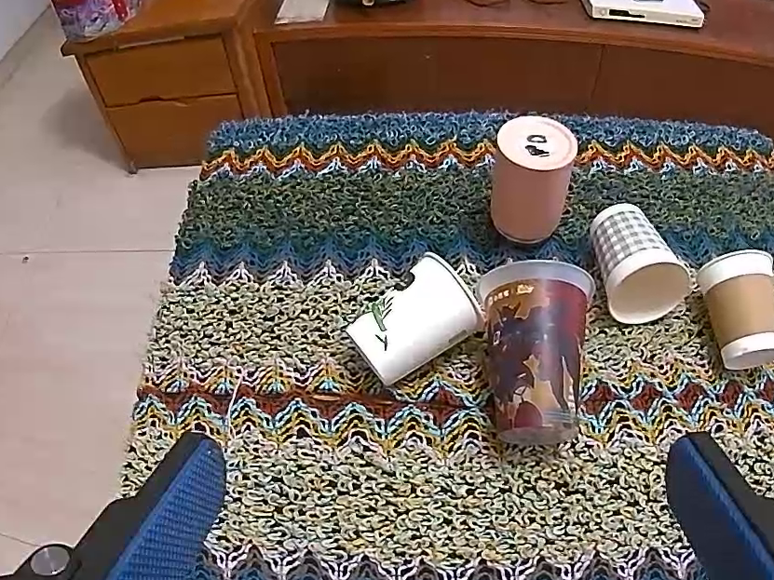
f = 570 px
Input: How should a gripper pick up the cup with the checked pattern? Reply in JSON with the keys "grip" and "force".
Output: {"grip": "close the fingers across the sides of the cup, as it is lying down", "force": "gentle, so the thin wall is not crushed"}
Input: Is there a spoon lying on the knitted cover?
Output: No, there isn't one.
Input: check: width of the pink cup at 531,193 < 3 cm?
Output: no
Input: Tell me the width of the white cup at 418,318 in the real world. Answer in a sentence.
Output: In reality, the white cup at 418,318 is 6.0 cm wide.
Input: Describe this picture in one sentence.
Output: Several cups, some upright and some tipped over, sit on a colourful knitted cover in front of wooden furniture, with two blue and black gripper fingers at the bottom edge.
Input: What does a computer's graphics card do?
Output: It produces the images that are shown on the screen.
